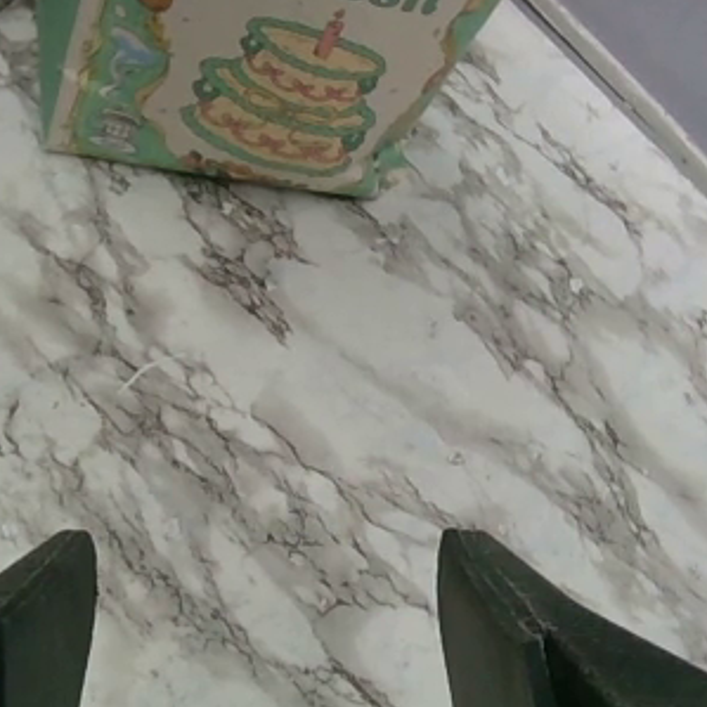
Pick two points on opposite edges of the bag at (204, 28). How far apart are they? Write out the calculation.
Actual size ≈ 21.7 cm
Endpoints: (39, 28), (478, 28)
Size in pixels = 478 - 39 = 439 px
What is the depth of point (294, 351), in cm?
47.0
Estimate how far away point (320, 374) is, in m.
0.466
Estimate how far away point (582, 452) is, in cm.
48.1
